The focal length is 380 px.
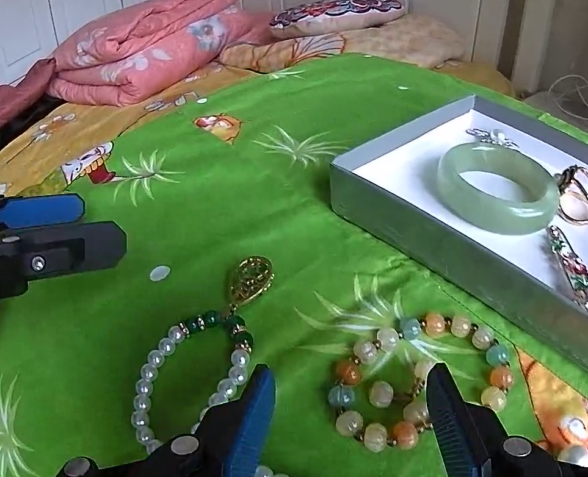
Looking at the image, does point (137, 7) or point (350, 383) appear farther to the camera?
point (137, 7)

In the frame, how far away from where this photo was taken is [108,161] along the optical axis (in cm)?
29.2

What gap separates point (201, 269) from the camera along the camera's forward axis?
0.19m

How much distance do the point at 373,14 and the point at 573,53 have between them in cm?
53.0

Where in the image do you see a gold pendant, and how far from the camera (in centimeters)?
(250, 279), 17.4 centimeters

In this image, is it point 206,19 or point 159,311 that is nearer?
point 159,311

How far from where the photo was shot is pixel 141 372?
0.467ft

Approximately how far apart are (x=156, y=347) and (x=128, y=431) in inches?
1.61

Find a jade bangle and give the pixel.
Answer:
[497,188]

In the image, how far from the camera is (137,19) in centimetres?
85.8

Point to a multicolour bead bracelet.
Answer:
(409, 368)

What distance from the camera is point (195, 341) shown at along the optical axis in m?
0.16

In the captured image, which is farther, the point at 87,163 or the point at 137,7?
the point at 137,7

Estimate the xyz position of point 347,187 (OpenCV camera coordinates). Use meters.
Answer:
(0.027, -0.026, 0.190)

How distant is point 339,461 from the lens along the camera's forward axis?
113 mm

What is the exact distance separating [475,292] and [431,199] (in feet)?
0.24

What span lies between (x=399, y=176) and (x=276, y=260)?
9.8cm

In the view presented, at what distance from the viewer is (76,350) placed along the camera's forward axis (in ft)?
0.53

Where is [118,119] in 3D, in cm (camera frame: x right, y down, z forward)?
(-46.1, -31.3, 86.8)

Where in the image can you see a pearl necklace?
[146, 386]

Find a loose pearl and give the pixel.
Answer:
(574, 456)

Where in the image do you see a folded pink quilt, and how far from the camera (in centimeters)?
[146, 44], 88.6 centimeters

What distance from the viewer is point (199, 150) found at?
28.3cm
